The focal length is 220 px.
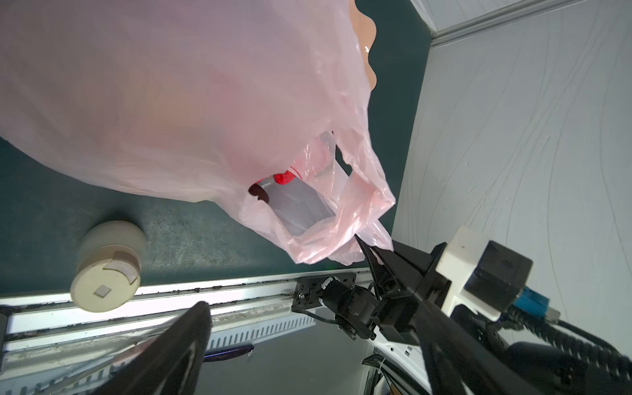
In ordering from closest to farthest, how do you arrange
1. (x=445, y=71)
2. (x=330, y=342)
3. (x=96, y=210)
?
(x=96, y=210) < (x=330, y=342) < (x=445, y=71)

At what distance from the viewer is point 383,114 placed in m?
0.596

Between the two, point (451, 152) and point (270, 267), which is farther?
point (451, 152)

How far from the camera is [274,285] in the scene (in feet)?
1.464

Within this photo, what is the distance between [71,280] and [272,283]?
0.941ft

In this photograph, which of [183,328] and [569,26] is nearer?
[183,328]

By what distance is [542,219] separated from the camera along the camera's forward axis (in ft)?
1.630

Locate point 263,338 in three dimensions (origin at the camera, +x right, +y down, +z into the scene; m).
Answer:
(-0.099, 0.273, 0.444)

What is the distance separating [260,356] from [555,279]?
642 millimetres

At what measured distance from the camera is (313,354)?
54.2 centimetres

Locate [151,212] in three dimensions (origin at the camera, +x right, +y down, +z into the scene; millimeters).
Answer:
(-226, 25, 309)

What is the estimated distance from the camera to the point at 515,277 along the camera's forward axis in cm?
15.0

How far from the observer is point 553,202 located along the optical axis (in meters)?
0.488

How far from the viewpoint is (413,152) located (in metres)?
0.720

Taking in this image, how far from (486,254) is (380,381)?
30.26 inches

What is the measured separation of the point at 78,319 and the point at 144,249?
0.393 ft

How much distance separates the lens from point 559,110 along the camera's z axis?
49.2 cm

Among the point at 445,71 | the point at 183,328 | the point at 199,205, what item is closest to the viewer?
the point at 183,328

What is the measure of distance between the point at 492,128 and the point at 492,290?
0.589 metres

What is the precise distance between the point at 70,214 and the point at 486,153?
2.700 feet

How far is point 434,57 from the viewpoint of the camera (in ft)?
2.292

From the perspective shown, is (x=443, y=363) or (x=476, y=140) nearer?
(x=443, y=363)

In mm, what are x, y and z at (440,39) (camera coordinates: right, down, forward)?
(398, -444, 684)
